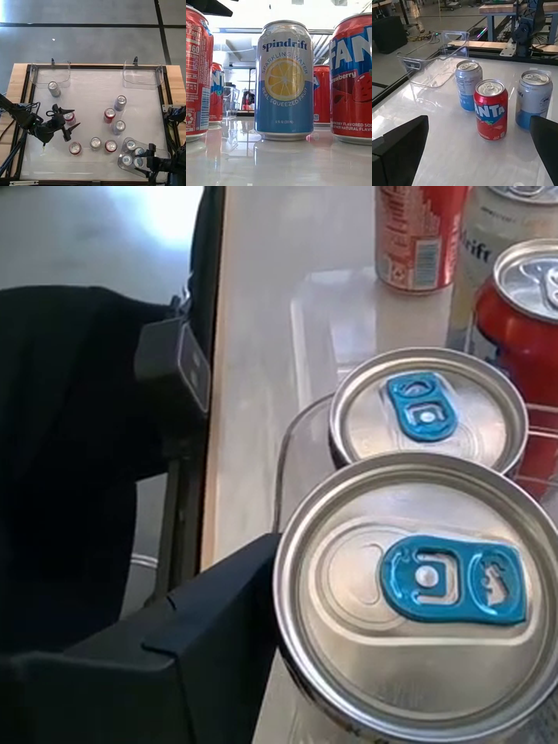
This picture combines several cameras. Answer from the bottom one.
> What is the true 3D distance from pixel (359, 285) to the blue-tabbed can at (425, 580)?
They're about 0.319 meters apart.
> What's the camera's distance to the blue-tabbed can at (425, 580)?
0.080 meters.
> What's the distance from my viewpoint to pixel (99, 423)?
Pixel (99, 423) sits about 0.307 meters away.
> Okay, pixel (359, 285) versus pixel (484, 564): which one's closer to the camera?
Pixel (484, 564) sits closer.
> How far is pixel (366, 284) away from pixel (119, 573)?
Around 0.250 meters, point to point.
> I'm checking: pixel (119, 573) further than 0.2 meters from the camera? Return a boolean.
true
